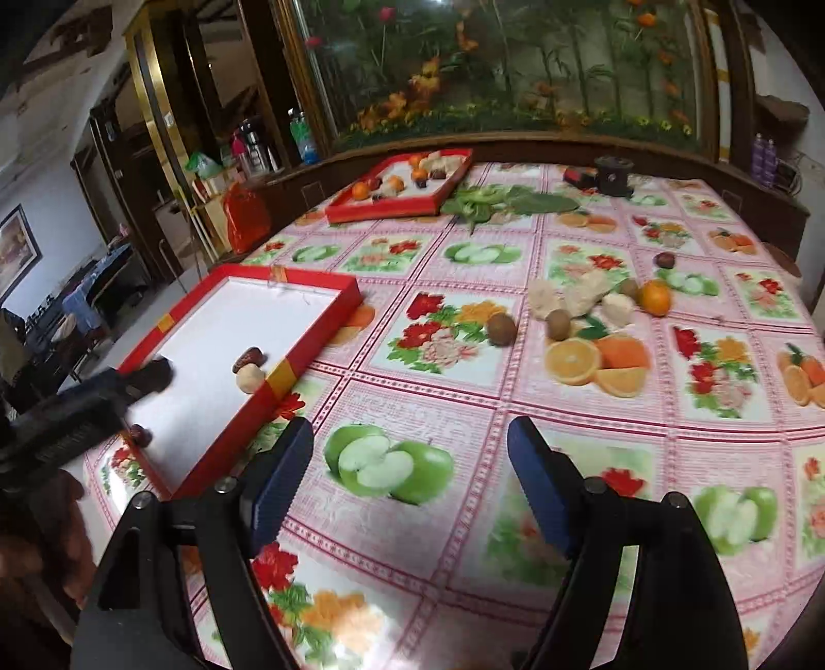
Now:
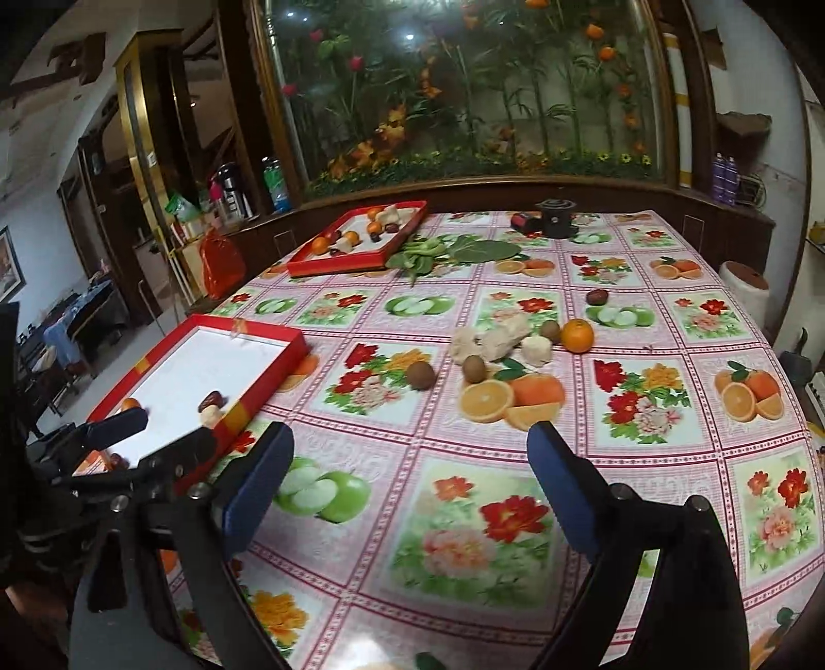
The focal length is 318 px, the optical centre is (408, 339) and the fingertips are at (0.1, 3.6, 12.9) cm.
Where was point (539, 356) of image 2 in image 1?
[621, 316]
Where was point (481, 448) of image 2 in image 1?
[574, 414]
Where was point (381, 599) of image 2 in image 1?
[474, 594]
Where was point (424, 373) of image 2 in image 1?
[504, 326]
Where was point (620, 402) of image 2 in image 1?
[699, 371]
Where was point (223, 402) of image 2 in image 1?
[262, 360]
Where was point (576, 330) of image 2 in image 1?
[655, 291]
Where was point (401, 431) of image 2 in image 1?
[484, 393]
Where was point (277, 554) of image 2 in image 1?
[341, 545]
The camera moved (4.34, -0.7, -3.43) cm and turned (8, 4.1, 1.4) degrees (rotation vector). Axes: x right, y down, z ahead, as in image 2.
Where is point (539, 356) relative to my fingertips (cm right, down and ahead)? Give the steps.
Match in image 1: (621, 316)
Lens distortion: too large to triangulate
Estimated depth ~ 26.3 cm
Right of the camera ~ 11.5 cm
Down from the camera ~ 1.5 cm
Offset = (right, down, depth) - fingertips = (11.5, 1.5, 26.3) - (0.1, 3.6, 12.9) = (11.4, -2.1, 13.4) cm
Is that point where the fingertips would close? no
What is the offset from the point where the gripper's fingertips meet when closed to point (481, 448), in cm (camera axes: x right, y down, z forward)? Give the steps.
Match in image 1: (574, 414)
Lens distortion: too large to triangulate
Estimated depth ~ 21.4 cm
Right of the camera ~ 5.2 cm
Down from the camera ~ 7.8 cm
Offset = (right, down, depth) - fingertips = (5.2, 7.8, 21.4) - (0.1, 3.6, 12.9) = (5.1, 4.2, 8.5) cm
Is that point where the fingertips would close? no
